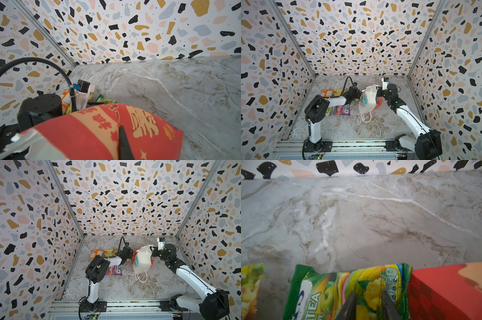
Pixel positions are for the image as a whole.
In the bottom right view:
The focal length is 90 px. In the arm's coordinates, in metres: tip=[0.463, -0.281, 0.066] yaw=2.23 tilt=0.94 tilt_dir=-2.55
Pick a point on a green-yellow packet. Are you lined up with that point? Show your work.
Green-yellow packet: pixel (339, 290)
Spot straight below the gripper: (368, 298)
Offset right in the picture ≈ -0.031 m
Offset up in the picture ≈ 0.006 m
Picture right, in the arm's axes = (cos(yaw), sin(yaw)) = (cos(2.23), sin(2.23)) = (-0.612, 0.790)
Picture up, in the arm's axes = (-sin(yaw), cos(yaw)) = (-0.790, -0.612)
Move = offset right × picture right + offset up × picture up = -0.031 × (-0.612, 0.790) + 0.006 × (-0.790, -0.612) = (0.014, -0.028) m
Target = tip + move = (0.463, -0.281) + (0.014, -0.028) = (0.477, -0.309) m
Distance to move = √(0.014² + (-0.028)²) = 0.031 m
Lined up (within 0.02 m)? 0.031 ≥ 0.02, so no
